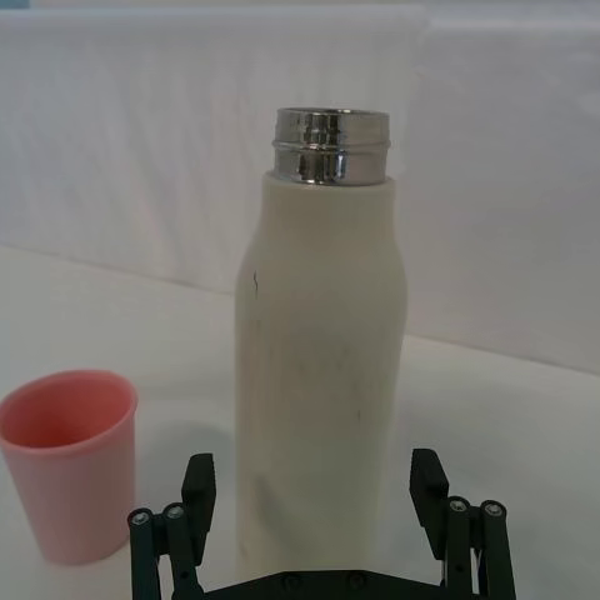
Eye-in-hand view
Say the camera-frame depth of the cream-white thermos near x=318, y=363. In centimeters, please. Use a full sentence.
From where the picture was taken, the cream-white thermos near x=318, y=363 is about 17.1 centimeters away.
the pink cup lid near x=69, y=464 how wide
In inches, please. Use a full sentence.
Width-wise, the pink cup lid near x=69, y=464 comes in at 2.3 inches.
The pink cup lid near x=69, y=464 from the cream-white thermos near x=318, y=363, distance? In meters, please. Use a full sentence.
Taking depth into account, the pink cup lid near x=69, y=464 and the cream-white thermos near x=318, y=363 are 0.131 meters apart.
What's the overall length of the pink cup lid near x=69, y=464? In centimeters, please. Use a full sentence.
The estimate for the length of the pink cup lid near x=69, y=464 is 9.9 centimeters.
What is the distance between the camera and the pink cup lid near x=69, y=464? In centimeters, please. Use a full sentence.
The camera is separated from the pink cup lid near x=69, y=464 by 22.0 centimeters.
